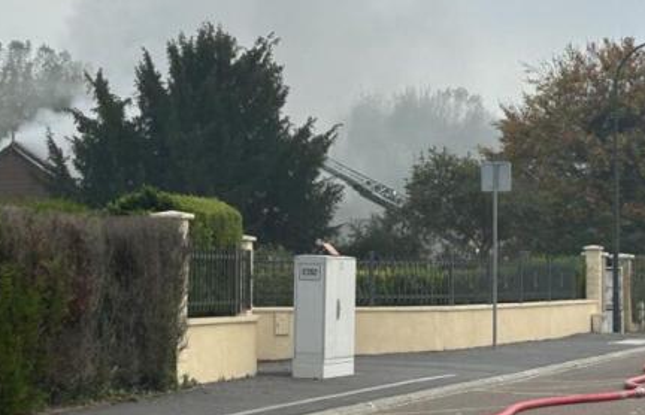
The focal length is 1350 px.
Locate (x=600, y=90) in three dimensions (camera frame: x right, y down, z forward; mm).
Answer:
(10614, -4466, 51525)

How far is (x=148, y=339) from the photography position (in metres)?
16.9

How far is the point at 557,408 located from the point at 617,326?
64.3ft

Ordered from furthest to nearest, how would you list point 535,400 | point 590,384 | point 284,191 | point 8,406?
1. point 284,191
2. point 590,384
3. point 535,400
4. point 8,406

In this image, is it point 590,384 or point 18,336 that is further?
point 590,384

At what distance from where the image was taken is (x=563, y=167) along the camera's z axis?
51571mm

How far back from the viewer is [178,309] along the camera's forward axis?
1743 centimetres

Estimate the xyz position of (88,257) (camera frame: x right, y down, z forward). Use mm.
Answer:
(-2737, 586, 15794)

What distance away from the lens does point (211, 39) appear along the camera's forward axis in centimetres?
4753

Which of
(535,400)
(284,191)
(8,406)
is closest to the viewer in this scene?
(8,406)

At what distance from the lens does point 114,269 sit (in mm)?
16425

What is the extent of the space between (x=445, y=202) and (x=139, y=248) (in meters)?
31.3

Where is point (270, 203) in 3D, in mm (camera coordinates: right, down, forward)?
(-1743, -126, 45662)

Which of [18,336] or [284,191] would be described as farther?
[284,191]

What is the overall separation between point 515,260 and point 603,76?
22.3m

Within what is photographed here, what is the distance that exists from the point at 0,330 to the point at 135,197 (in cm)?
742

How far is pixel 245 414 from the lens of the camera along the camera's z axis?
49.9ft

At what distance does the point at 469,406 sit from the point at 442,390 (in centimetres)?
208

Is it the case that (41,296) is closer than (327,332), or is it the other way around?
(41,296)

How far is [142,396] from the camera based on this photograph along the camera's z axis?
1660 cm

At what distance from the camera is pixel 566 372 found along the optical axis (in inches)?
905

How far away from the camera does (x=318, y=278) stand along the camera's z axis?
19.4 m

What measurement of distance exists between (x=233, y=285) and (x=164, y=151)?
2711 centimetres
